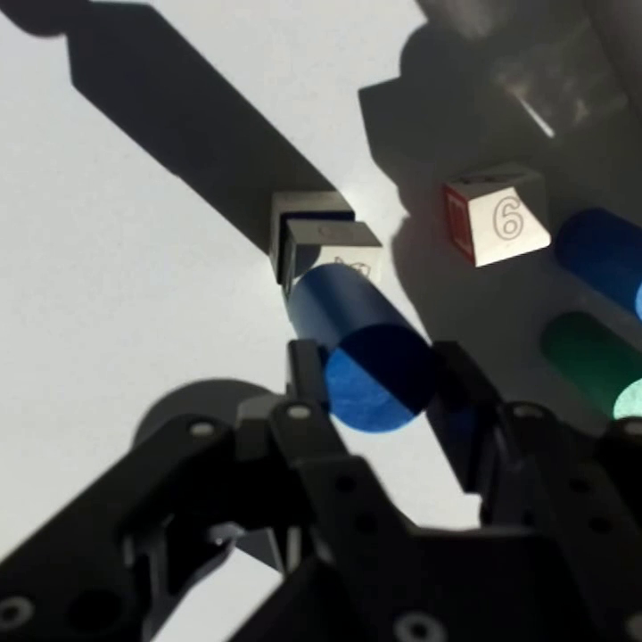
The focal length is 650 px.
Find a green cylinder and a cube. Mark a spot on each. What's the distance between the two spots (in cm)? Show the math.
Green cylinder: at (620, 380), depth ≈ 25.9 cm
Cube: at (497, 197), depth ≈ 24.8 cm
Difference across the image ≈ 8.8 cm
Depth difference = 25.9 - 24.8 = 1.1 cm
Total distance = √(difference across the image² + depth difference²) = √(8.8² + 1.1²) = 8.9 cm
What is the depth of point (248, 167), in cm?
26.5
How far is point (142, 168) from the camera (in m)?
0.26
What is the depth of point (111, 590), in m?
0.08
